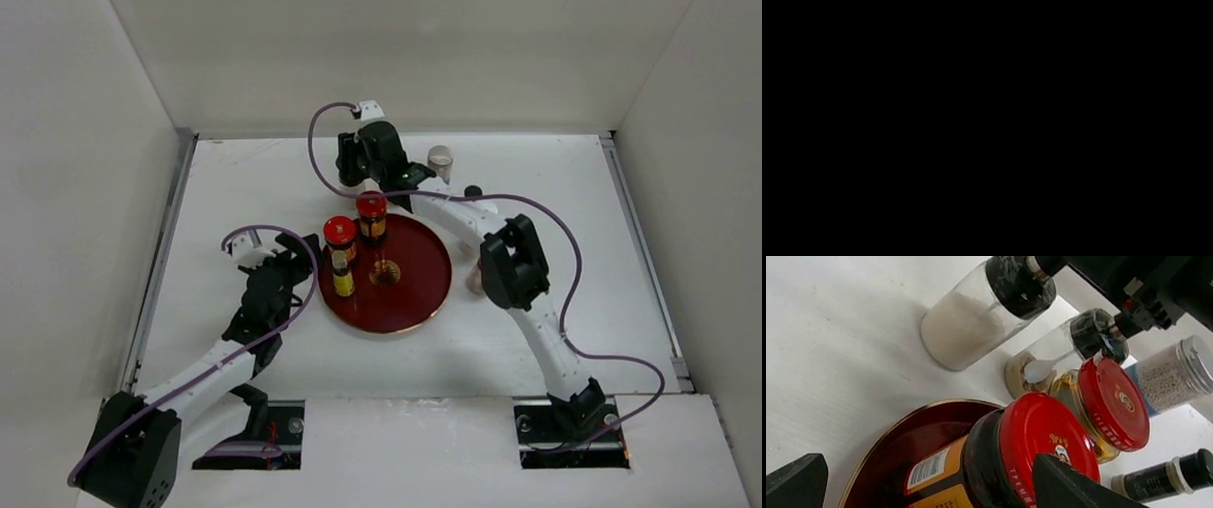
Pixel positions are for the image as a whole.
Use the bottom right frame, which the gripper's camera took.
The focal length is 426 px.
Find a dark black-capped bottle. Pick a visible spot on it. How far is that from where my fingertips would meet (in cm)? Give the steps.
Where the fingertips would meet: at (927, 463), depth ~ 14.9 cm
Dark black-capped bottle: at (1167, 476), depth ~ 44.7 cm
Ahead = object depth - fingertip depth = 44.7 - 14.9 = 29.8 cm
Right of the fingertips ~ 24.5 cm
Down from the fingertips ~ 4.8 cm
Straight-line distance = sqrt(ahead**2 + right**2 + down**2) = sqrt(29.8**2 + 24.5**2 + 4.8**2) = 38.9 cm
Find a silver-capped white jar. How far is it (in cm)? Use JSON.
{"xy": [1178, 376], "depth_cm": 39.9}
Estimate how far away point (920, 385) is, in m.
0.361
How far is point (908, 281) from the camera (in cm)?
40.4
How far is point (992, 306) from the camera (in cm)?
32.9
